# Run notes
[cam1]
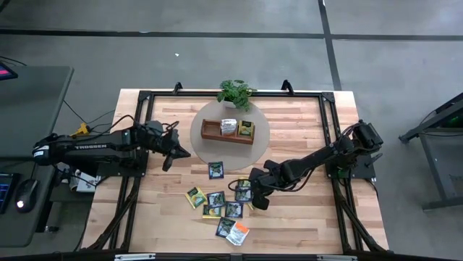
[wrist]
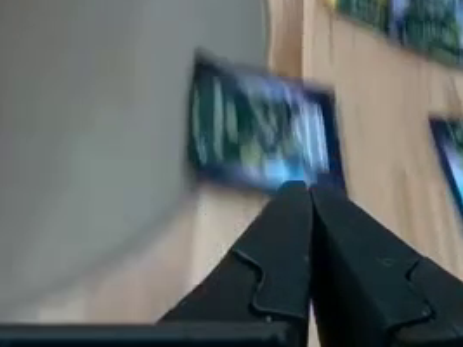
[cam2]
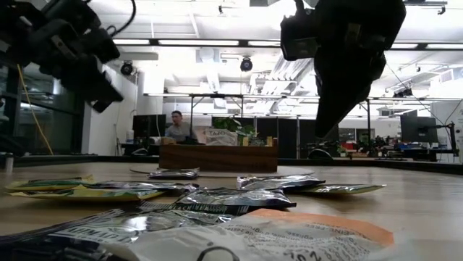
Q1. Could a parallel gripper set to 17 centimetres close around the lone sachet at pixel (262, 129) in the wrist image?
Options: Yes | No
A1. Yes

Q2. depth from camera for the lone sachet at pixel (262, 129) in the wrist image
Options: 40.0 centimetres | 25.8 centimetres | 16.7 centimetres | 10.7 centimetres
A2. 25.8 centimetres

